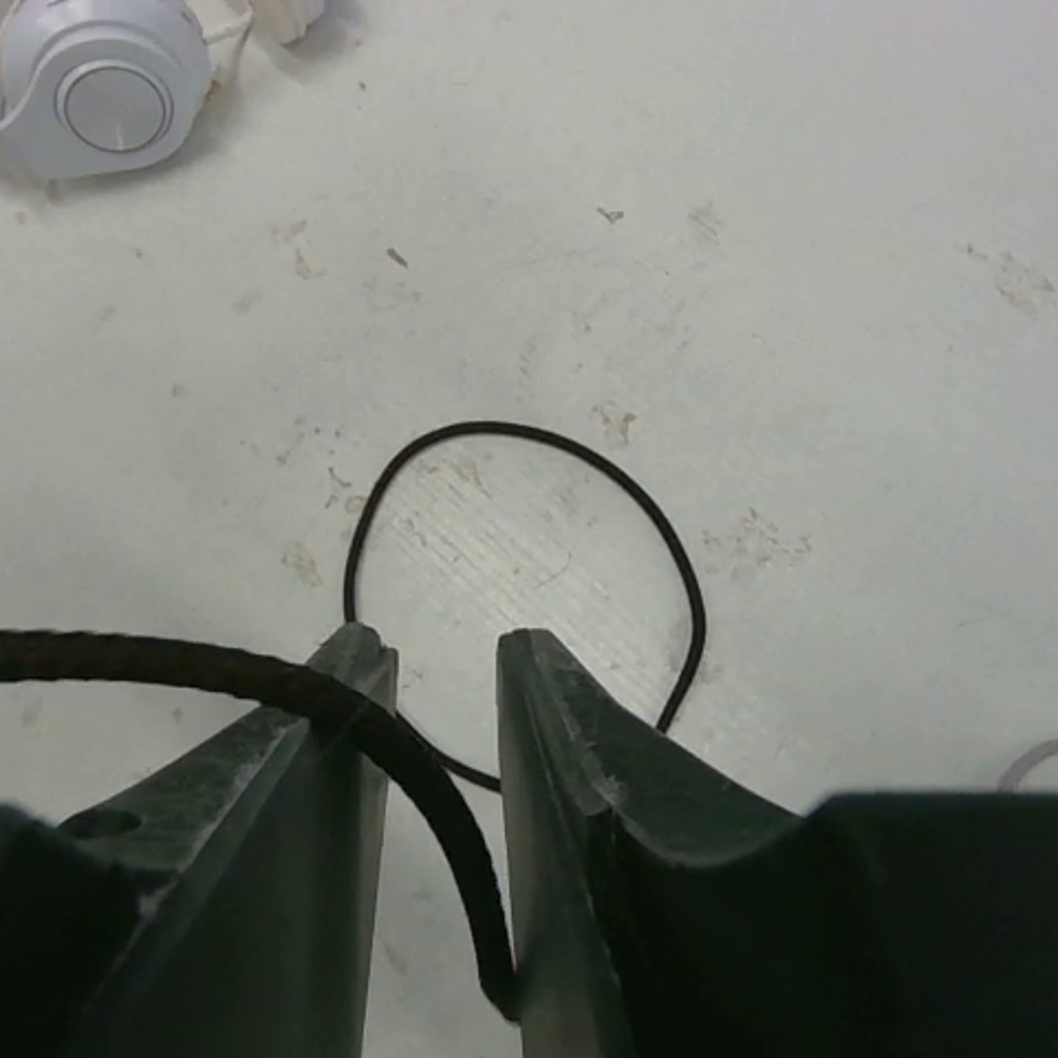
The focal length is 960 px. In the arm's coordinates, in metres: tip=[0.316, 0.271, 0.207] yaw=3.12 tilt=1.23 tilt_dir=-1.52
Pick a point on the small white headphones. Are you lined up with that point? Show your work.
Small white headphones: pixel (82, 76)
Going straight down, the gripper lands at: (564, 771)
Gap right in the image ≈ -0.185 m
Gap up in the image ≈ 0.279 m
Image right, in the arm's axes = (cos(yaw), sin(yaw)) = (cos(3.12), sin(3.12)) = (-1.000, 0.022)
Image up, in the arm's axes = (-sin(yaw), cos(yaw)) = (-0.022, -1.000)
Move = gap right × image right + gap up × image up = -0.185 × (-1.000, 0.022) + 0.279 × (-0.022, -1.000) = (0.179, -0.283) m
Goal = tip + move = (0.316, 0.271) + (0.179, -0.283) = (0.495, -0.012) m
Length of the move = √(0.179² + (-0.283)²) = 0.335 m
Lined up (within 0.02 m)? 0.335 ≥ 0.02, so no
